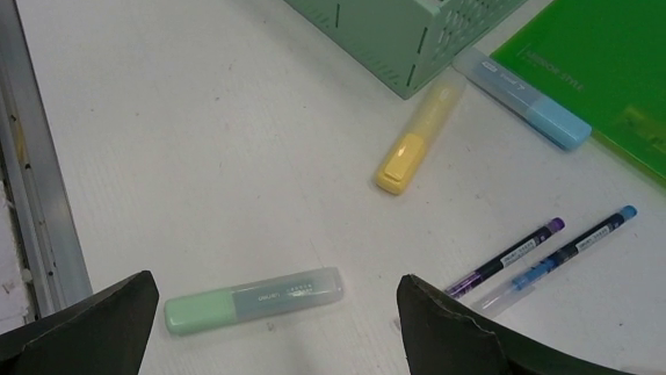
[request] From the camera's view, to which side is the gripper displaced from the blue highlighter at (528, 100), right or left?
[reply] left
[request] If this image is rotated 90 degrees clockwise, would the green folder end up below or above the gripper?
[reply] below
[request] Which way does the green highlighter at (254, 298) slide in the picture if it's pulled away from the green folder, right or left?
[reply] left
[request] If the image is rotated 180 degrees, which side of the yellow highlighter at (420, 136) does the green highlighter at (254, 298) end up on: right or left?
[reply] right
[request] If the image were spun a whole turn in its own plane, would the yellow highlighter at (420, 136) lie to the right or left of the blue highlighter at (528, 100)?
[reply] left
